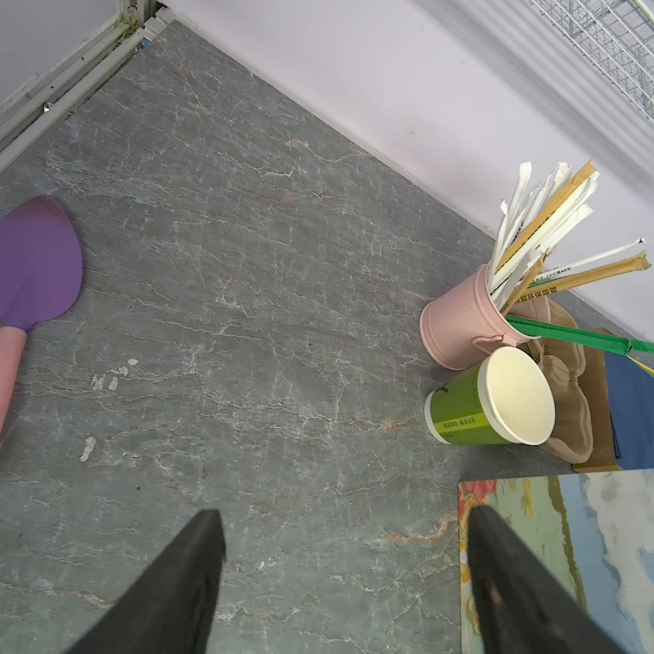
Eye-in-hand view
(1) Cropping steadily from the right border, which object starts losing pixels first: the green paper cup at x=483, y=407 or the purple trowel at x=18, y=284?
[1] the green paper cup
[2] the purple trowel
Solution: 1
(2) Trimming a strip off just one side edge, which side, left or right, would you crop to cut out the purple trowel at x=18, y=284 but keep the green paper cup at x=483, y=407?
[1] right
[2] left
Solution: 2
